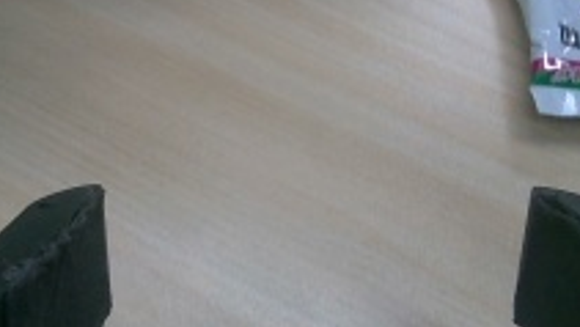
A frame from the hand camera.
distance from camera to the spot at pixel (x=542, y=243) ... 4 inches.
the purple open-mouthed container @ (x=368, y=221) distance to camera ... No purple open-mouthed container visible.
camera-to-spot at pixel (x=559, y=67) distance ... 6 inches.
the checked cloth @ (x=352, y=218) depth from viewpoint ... Not in this picture.
